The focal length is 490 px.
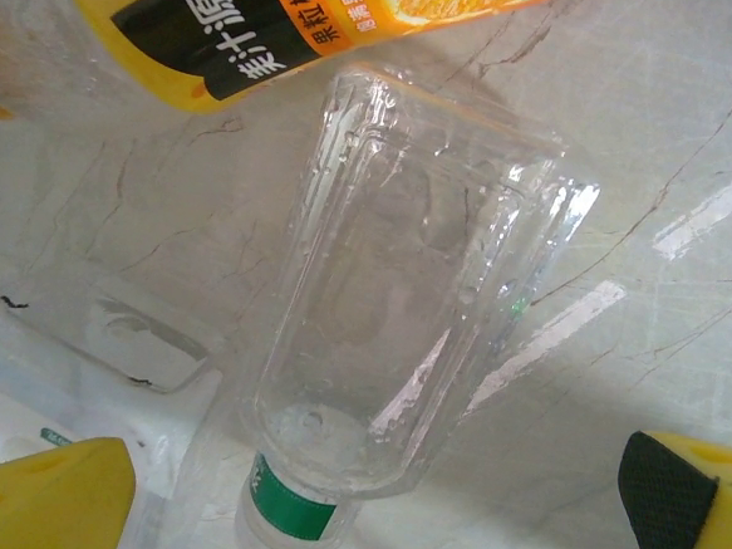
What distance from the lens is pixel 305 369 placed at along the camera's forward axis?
0.186 metres

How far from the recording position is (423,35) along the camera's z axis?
135mm

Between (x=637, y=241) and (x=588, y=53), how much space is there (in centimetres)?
5.4

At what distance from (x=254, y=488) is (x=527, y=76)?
146mm

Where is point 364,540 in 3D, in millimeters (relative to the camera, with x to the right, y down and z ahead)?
(0, 114, 210)

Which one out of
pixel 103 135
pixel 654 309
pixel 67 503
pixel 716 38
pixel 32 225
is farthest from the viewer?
pixel 32 225

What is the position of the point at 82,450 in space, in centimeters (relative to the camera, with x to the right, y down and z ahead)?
(-4.8, 3.0, 8.3)

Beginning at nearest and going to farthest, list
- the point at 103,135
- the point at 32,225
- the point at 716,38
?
the point at 716,38 → the point at 103,135 → the point at 32,225

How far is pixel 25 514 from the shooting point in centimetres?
6.6

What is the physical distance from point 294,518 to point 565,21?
15.7cm

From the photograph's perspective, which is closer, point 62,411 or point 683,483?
point 683,483

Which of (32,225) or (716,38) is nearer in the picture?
(716,38)

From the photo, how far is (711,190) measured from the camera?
0.131 meters

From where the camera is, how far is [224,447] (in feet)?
0.693

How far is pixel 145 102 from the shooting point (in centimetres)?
16.3

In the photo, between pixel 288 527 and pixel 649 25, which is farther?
pixel 288 527

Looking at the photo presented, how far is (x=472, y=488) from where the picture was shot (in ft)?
0.607

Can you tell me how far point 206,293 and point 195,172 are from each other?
0.045 meters

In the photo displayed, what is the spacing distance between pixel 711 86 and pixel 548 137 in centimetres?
4.0

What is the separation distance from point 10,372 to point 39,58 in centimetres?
9.6

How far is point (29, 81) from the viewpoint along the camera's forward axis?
0.482 feet

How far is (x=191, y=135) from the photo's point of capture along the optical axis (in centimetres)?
16.3

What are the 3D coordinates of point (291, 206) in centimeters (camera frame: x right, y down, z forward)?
(-2.4, -2.2, 16.3)
